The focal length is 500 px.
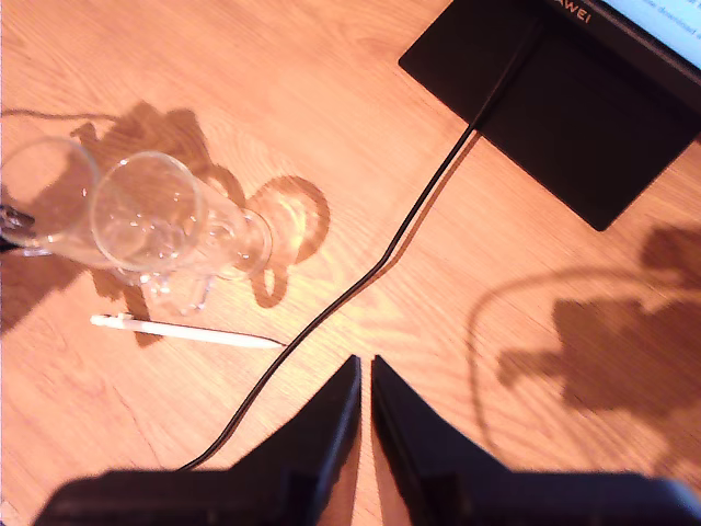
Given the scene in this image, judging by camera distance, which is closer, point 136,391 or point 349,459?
point 349,459

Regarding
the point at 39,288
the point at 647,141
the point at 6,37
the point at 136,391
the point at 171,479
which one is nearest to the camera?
the point at 171,479

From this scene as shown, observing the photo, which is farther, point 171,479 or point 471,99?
point 471,99

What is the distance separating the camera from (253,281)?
36.5 centimetres

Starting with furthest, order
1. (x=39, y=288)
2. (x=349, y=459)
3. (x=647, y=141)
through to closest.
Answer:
(x=39, y=288) > (x=647, y=141) > (x=349, y=459)

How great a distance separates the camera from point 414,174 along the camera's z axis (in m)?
0.354

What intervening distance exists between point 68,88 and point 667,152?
0.455 m

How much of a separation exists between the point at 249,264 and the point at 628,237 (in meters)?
0.258

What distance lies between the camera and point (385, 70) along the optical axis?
14.50 inches

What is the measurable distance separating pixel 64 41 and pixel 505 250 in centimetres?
40.1

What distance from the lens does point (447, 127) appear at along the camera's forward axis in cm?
35.4

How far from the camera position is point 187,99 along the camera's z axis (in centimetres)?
39.5

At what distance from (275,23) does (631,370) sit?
1.162ft

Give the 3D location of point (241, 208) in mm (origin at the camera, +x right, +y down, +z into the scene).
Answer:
(-87, -41, 374)

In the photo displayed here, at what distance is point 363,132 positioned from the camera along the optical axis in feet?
1.197

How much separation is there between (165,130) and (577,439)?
14.51 inches

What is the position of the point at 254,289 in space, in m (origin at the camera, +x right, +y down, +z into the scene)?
(-0.075, 0.020, 0.364)

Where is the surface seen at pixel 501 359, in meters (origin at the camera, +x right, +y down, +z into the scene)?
(0.094, 0.064, 0.326)

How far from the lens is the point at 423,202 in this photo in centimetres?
34.9

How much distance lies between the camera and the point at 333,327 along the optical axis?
1.147ft

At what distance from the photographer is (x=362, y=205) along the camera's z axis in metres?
0.358

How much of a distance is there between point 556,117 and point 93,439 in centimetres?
40.3

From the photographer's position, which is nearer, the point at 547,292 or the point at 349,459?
the point at 349,459
